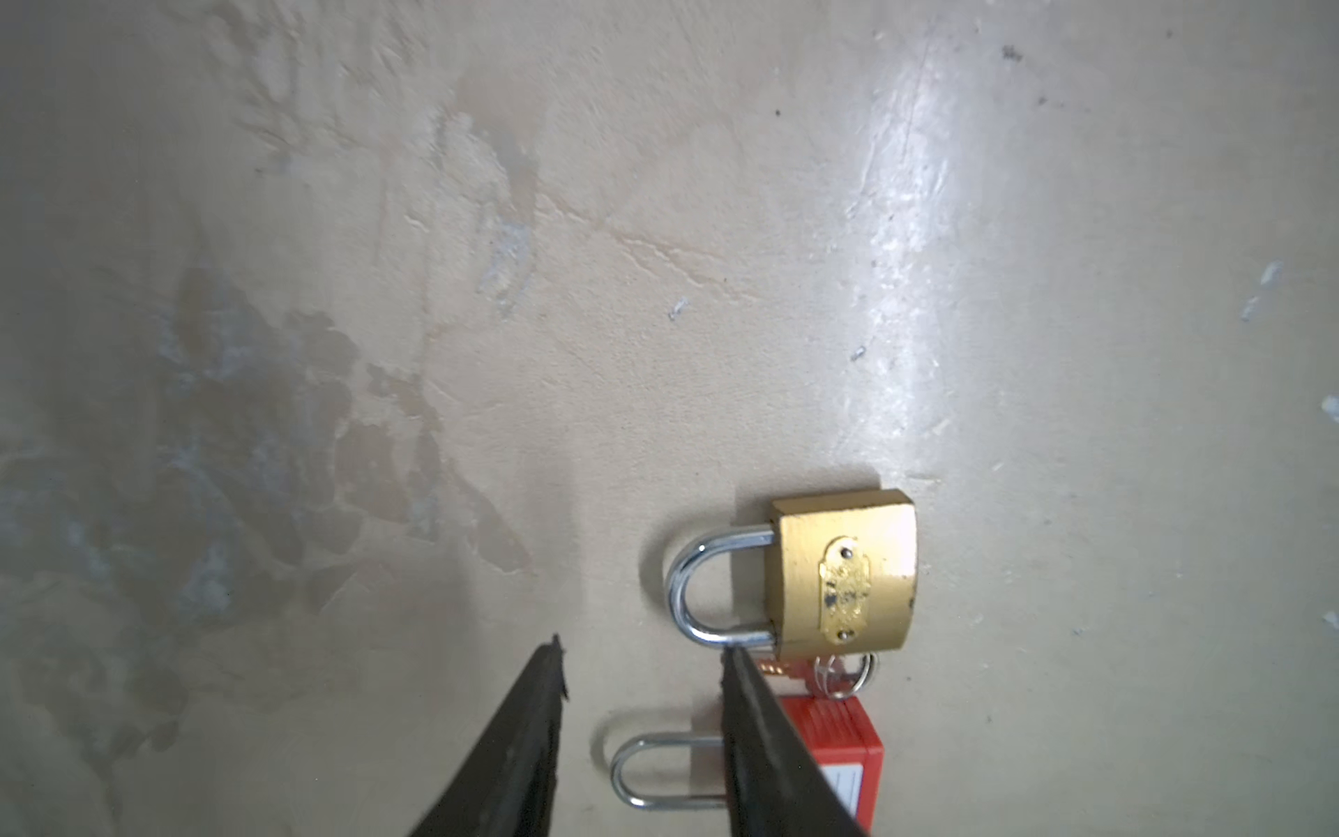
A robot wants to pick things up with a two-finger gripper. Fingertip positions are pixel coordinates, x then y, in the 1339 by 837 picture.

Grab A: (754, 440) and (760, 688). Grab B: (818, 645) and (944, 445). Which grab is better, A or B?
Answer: A

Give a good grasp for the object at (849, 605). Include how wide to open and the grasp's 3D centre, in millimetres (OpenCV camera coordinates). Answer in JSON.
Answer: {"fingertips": [[780, 668], [781, 460]], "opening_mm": 70, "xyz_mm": [43, 49, 146]}

